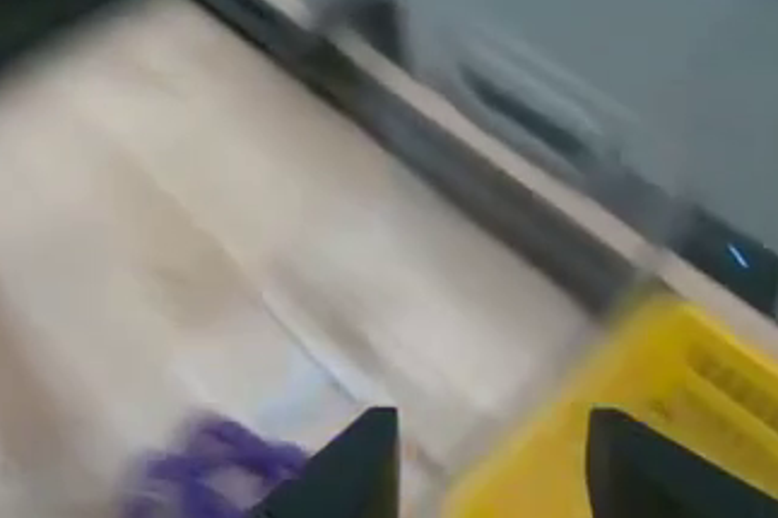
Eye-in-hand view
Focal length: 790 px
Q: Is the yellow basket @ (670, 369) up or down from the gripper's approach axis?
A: Down.
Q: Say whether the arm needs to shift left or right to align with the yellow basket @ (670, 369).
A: Right.
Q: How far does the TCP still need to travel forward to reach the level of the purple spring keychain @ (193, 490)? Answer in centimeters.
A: 15.1 centimeters.
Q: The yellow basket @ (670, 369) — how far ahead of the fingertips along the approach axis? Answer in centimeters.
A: 16.2 centimeters.
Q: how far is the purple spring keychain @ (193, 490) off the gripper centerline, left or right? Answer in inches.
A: Left: 3.7 inches.
